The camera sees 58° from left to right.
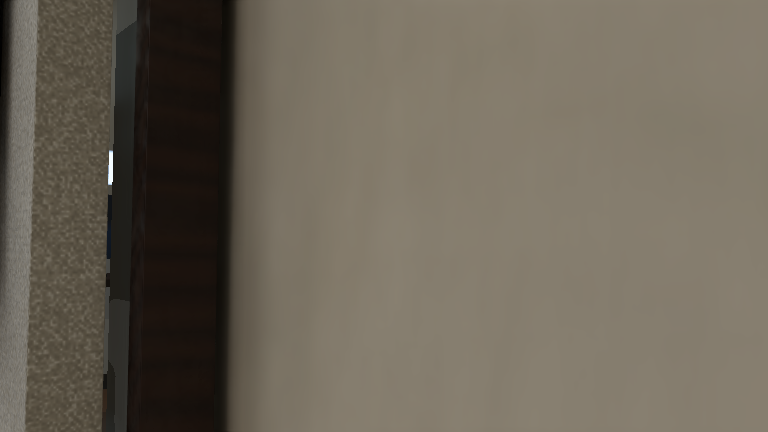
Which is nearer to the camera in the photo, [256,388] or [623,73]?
[623,73]

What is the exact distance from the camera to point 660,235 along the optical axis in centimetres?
45.5

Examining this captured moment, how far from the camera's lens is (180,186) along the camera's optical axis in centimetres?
90.5

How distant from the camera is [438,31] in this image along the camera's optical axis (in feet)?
2.073

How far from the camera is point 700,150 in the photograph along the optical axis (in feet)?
1.429

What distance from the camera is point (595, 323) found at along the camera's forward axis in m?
0.491

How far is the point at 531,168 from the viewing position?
542 mm

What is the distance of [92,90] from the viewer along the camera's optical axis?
2.913 feet

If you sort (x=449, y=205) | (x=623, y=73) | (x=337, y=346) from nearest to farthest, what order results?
(x=623, y=73) < (x=449, y=205) < (x=337, y=346)

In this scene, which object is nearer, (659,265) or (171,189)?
(659,265)

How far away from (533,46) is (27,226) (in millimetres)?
654

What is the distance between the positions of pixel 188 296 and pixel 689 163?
0.663m

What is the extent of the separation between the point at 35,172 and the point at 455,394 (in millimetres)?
582

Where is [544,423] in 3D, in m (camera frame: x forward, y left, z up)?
(0.523, -0.121, -0.157)

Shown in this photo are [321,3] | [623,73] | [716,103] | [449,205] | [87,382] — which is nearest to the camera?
[716,103]

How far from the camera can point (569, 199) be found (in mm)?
512

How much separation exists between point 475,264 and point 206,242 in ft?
1.518

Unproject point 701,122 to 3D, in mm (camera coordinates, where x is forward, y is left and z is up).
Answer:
(436, -200, 59)

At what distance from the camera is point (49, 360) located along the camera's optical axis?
84.8cm

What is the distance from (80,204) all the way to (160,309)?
166 mm

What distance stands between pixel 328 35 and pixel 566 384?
464 mm

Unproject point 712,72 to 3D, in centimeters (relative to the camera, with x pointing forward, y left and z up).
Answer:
(43.1, -20.4, 8.9)

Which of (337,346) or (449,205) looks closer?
(449,205)
